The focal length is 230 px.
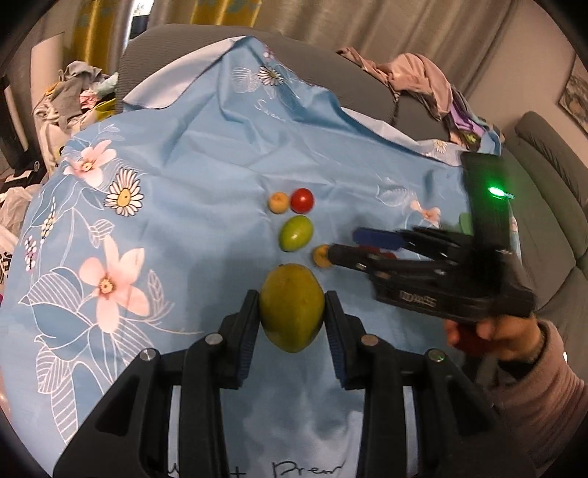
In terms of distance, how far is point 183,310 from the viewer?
0.564 feet

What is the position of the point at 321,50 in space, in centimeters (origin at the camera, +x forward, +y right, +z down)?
(44.9, 7.3, -51.7)

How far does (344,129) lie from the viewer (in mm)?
542

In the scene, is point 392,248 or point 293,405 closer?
point 293,405

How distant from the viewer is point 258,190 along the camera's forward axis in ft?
0.815

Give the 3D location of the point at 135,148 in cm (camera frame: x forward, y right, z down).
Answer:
(23.6, -22.3, -12.8)

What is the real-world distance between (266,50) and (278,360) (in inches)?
21.33

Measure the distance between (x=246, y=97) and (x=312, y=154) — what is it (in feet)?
0.677

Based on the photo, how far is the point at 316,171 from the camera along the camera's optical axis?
0.316 metres

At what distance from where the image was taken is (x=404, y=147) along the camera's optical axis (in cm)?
59.4

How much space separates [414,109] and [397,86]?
103mm

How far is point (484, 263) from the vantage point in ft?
0.334

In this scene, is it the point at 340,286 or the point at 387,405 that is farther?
the point at 340,286

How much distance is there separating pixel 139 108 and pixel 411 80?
29.29 inches

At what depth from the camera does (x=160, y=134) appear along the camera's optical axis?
0.909 ft

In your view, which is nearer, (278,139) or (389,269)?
(389,269)

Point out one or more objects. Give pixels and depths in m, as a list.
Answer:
- yellow-green mango (291, 307): 0.097 m

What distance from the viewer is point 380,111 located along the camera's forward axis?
548 millimetres
